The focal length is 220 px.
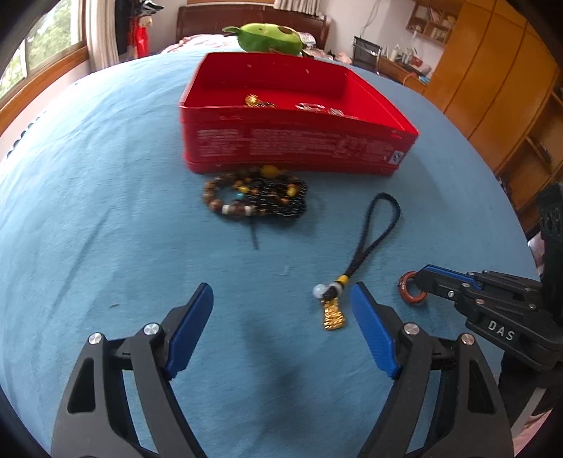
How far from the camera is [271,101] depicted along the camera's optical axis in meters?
0.29

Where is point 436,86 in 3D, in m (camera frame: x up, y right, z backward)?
(1.360, 1.454, -1.283)

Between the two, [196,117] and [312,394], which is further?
[196,117]

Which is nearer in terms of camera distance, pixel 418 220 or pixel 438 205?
pixel 418 220

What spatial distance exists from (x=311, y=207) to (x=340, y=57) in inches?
113.17

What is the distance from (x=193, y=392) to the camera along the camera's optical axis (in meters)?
0.10

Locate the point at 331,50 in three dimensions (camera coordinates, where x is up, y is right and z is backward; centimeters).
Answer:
(233.1, 64.8, -201.5)

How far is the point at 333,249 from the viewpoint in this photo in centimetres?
17.3

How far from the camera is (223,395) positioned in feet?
0.34

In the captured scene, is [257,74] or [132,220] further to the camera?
[257,74]

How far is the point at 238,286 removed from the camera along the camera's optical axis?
0.14m

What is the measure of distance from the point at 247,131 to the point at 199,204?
0.07 meters

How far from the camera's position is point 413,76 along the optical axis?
1517mm

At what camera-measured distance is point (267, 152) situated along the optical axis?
184mm

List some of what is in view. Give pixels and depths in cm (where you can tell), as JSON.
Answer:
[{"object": "ring", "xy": [410, 288]}, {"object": "gold charm", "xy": [332, 313], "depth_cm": 14.2}, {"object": "red tin", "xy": [282, 147], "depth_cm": 18.2}, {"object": "green plush toy", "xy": [271, 35]}]

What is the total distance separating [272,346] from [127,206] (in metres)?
0.16

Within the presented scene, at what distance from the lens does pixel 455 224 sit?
0.751 ft

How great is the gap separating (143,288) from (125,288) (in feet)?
0.05
